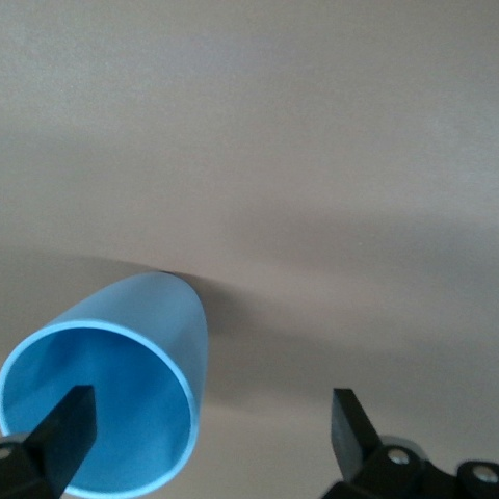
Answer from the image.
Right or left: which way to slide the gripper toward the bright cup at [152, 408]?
left

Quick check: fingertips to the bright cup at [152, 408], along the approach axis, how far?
about 1.8 in

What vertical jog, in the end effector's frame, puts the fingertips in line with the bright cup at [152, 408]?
down by 1.1 in

